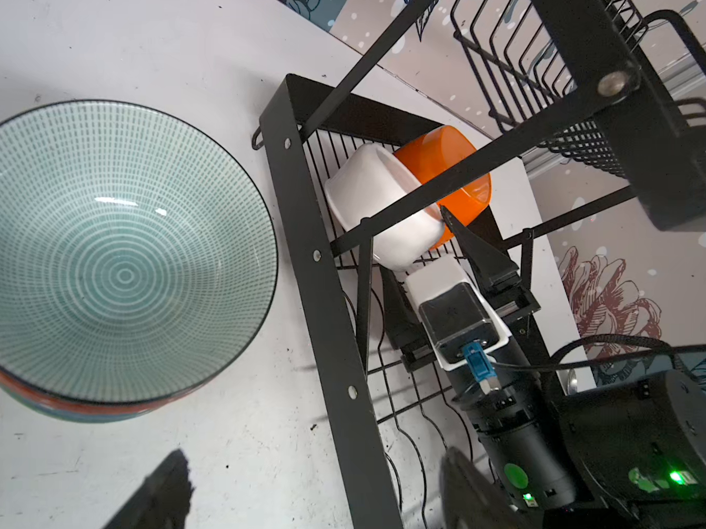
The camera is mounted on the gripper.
In a left-to-right scan of the image, is the teal bowl at x=102, y=241 met before or after the midpoint?
1. before 2. after
1
The dish rack at x=579, y=99 never gets reached by a sideways scan starting at the image centre if the scan goes which way, right or left?
1. right 2. left
2
